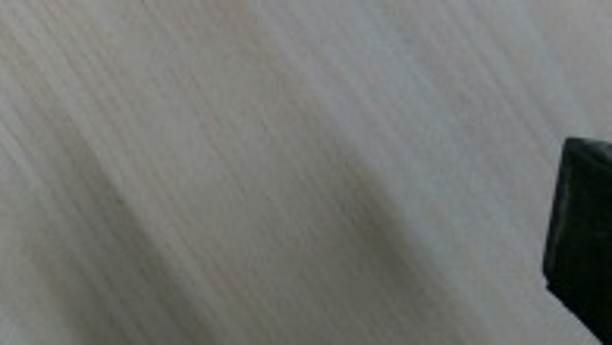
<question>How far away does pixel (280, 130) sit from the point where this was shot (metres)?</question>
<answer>0.126m</answer>
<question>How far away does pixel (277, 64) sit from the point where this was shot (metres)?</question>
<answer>0.126m</answer>
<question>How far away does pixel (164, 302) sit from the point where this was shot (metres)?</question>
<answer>0.121m</answer>
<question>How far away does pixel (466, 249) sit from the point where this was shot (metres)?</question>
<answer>0.134m</answer>
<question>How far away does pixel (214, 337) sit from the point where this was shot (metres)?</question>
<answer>0.123m</answer>
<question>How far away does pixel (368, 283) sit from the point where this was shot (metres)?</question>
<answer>0.129m</answer>
